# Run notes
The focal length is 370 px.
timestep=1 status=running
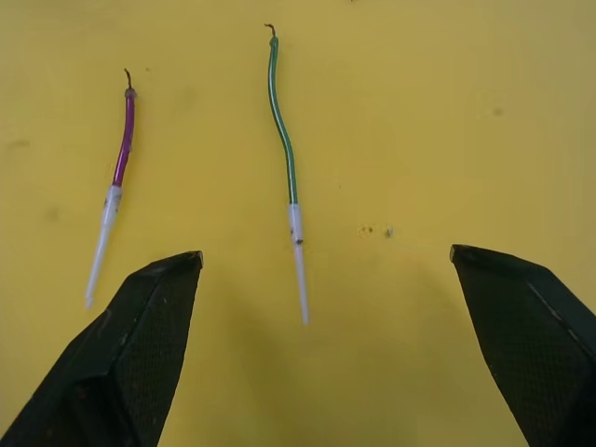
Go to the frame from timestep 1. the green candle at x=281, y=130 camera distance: 147 mm
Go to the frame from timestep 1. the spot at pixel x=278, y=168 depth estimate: 144 mm
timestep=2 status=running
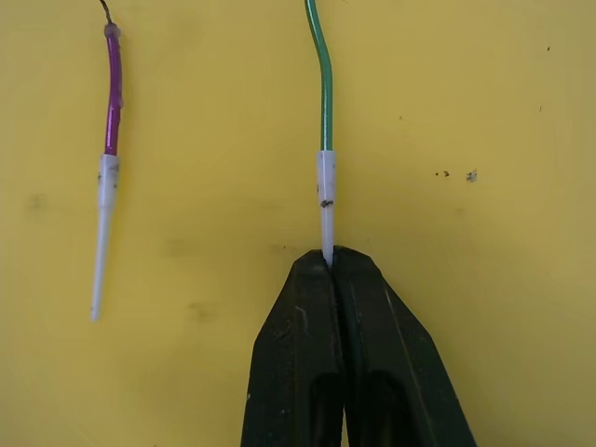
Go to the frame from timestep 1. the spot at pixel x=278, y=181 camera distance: 143 mm
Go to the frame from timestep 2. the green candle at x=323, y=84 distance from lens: 105 mm
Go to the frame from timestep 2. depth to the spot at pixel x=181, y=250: 103 mm
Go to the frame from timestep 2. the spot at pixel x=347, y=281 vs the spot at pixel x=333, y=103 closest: The spot at pixel x=347, y=281
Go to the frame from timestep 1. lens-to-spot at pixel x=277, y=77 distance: 155 mm
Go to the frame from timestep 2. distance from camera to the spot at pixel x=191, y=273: 102 mm
